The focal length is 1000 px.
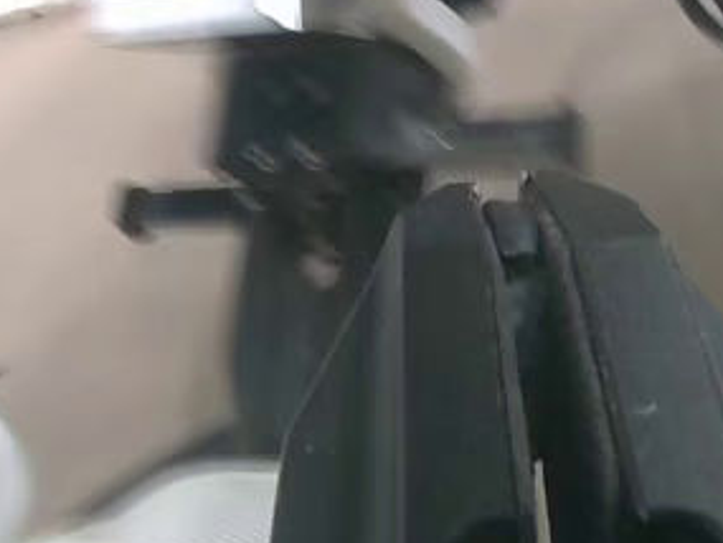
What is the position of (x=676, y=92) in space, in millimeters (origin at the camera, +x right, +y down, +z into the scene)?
(115, -66, 356)

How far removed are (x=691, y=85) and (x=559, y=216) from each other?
0.303 m

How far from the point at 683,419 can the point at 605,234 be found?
0.064ft

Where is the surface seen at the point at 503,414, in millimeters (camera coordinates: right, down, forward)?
(9, 9, 63)

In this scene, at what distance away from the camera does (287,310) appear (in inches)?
8.68

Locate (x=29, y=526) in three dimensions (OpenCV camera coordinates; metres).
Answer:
(-0.079, 0.061, 0.252)

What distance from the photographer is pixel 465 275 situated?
0.244 feet

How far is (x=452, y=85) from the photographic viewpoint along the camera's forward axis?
23.8 cm

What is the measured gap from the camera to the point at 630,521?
5.9cm

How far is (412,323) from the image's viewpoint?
0.070 m

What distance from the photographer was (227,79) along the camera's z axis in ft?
0.736

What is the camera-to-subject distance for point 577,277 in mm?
73

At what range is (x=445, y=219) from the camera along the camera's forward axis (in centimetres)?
8.2

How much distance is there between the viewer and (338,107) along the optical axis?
0.705 ft
